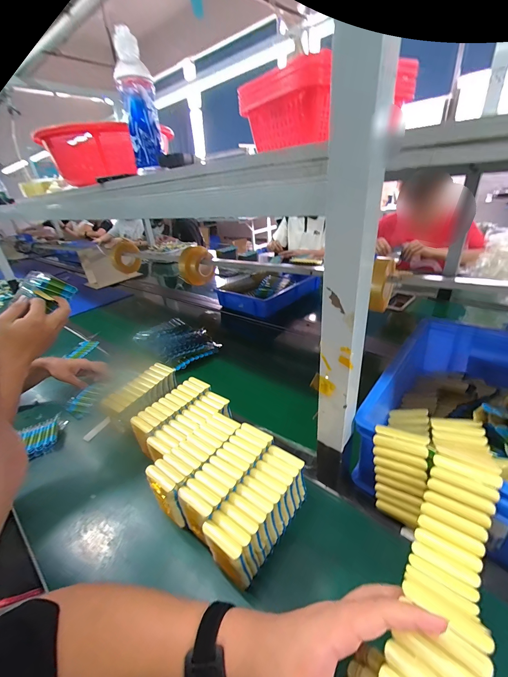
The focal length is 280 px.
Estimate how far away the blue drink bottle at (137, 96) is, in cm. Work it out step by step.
Endpoints: (119, 25), (156, 167)
Real size ≈ 28.3 cm
Size in the image = sqrt((156 - 119)^2 + (167 - 25)^2) = 147 px
Depth = focal length * real size / size in the image = 280 * 28.3 / 147 = 53.9 cm
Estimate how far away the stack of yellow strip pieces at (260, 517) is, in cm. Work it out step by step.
Endpoints: (282, 449), (225, 575)
Real size ≈ 19.5 cm
Size in the image = sqrt((282 - 225)^2 + (575 - 449)^2) = 138 px
Depth = focal length * real size / size in the image = 280 * 19.5 / 138 = 39.6 cm
